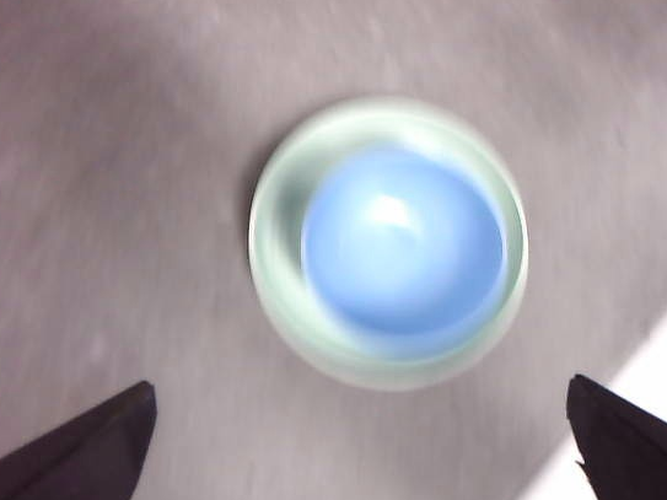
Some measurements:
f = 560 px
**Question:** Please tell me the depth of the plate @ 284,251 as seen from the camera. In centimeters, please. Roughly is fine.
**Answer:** Approx. 39 centimetres.

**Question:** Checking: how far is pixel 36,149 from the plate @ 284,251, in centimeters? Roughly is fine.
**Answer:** Approx. 18 centimetres.

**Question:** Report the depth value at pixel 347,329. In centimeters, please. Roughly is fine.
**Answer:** Approx. 39 centimetres.

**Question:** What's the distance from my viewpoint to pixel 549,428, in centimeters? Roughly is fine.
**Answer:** Approx. 41 centimetres.

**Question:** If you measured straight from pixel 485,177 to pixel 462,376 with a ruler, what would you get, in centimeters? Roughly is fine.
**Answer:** Approx. 15 centimetres.

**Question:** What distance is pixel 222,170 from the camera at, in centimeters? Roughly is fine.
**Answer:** Approx. 40 centimetres.

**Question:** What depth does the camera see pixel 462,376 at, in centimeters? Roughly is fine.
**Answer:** Approx. 40 centimetres.

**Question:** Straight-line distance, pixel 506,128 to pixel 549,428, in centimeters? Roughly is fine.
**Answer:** Approx. 23 centimetres.

